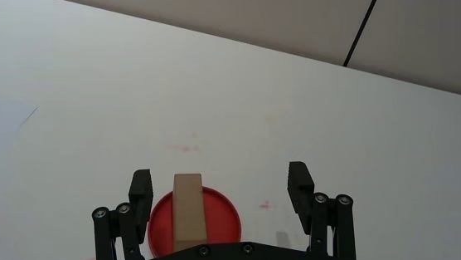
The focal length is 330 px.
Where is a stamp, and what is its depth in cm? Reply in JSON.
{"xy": [188, 211], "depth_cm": 20.3}
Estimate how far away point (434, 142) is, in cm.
34.5
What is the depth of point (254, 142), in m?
0.315
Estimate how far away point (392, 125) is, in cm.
35.4
